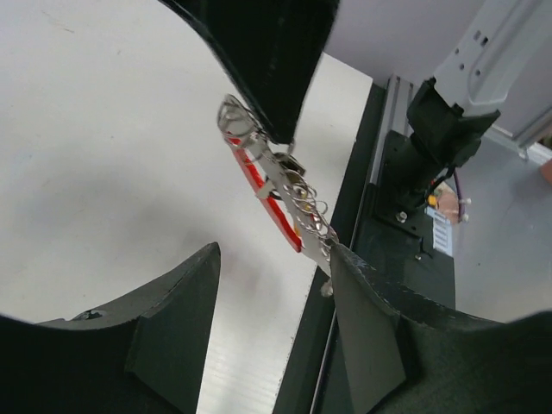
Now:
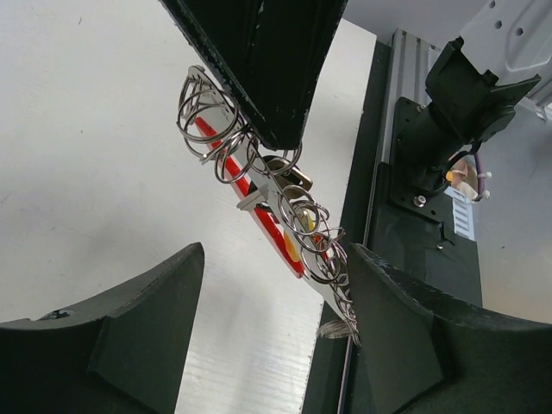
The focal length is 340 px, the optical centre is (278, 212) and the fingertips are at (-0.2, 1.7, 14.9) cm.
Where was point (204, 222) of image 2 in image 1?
[222, 212]
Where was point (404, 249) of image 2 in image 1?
[385, 257]
